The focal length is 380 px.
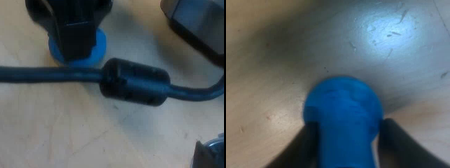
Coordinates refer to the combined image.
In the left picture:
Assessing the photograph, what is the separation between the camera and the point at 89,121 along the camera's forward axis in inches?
11.54

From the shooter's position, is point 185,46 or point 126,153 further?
point 185,46

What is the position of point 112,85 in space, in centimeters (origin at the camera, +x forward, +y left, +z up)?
(20.3, 0.0, -0.1)

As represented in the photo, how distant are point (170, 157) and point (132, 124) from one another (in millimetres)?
38

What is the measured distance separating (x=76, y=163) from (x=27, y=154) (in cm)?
3.7

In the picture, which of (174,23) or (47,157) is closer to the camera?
(47,157)

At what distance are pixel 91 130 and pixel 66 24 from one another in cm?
9.3

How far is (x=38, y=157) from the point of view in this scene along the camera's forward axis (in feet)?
0.89

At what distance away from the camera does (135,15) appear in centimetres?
36.8

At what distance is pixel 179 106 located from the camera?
1.004ft

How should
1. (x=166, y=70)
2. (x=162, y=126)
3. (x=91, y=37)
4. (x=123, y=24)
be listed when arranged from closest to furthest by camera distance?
(x=91, y=37) → (x=162, y=126) → (x=166, y=70) → (x=123, y=24)

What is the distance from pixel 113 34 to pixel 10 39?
0.09 meters

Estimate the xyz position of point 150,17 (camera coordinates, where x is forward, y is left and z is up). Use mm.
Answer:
(368, -36, 64)

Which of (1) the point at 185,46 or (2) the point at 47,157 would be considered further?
(1) the point at 185,46

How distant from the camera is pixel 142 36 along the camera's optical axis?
0.35 meters

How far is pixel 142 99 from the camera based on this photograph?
211mm

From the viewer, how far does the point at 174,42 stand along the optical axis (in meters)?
0.35

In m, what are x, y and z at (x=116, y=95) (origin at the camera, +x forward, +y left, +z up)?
(0.206, -0.003, -0.006)

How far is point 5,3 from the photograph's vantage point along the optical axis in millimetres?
370

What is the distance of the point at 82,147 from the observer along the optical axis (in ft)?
0.92

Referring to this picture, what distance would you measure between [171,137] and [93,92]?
72mm

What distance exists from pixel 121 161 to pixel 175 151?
0.04 meters

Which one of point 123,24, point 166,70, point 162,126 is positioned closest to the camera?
point 162,126
